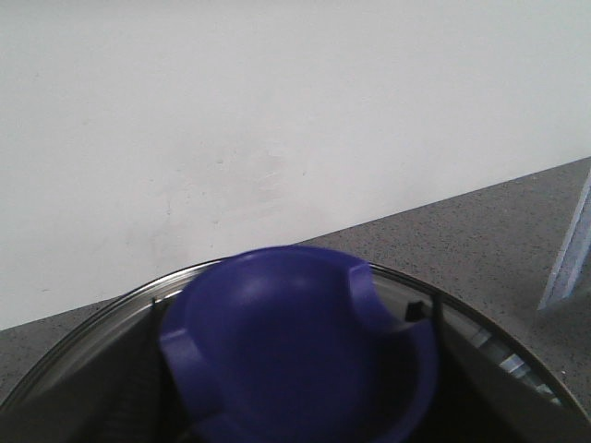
Question: Farther one, point (x=42, y=327) or the rounded purple-blue knob at (x=295, y=346)?
(A) point (x=42, y=327) (B) the rounded purple-blue knob at (x=295, y=346)
Answer: (A) point (x=42, y=327)

Question: how much farther is point (x=349, y=162) compared to point (x=204, y=101)
(A) 62 mm (B) 178 mm (C) 125 mm (D) 88 mm
Answer: (D) 88 mm

Question: Could you work out the distance between the rounded purple-blue knob at (x=295, y=346) and point (x=386, y=113)?
(A) 689 mm (B) 339 mm (C) 2852 mm (D) 1402 mm
Answer: (B) 339 mm

Question: Where along the depth axis is point (x=537, y=290), counting from the camera?
(A) 3459 mm (B) 398 mm (C) 818 mm (D) 1682 mm
Answer: (B) 398 mm

Question: Can you estimate how far point (x=42, y=327) is from point (x=349, y=162)?
(A) 286 mm (B) 443 mm
Answer: (A) 286 mm

Question: depth of point (x=211, y=161)
(A) 196 mm (B) 360 mm (C) 107 mm (D) 58 mm
Answer: (B) 360 mm

Question: Where along the depth axis is point (x=386, y=113), counting from the camera?
(A) 635 mm (B) 416 mm (C) 970 mm (D) 272 mm
Answer: (B) 416 mm

